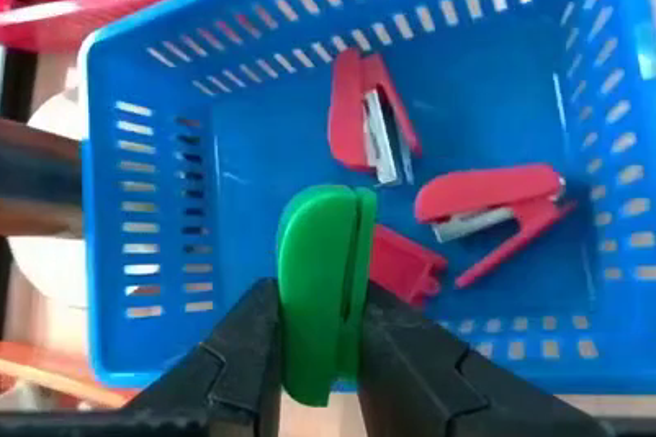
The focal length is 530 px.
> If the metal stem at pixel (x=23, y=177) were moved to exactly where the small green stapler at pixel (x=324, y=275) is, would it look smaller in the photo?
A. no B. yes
A
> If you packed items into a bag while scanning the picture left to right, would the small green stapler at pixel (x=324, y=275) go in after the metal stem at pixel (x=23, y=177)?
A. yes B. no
A
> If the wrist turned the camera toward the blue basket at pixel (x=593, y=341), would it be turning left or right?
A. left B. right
B
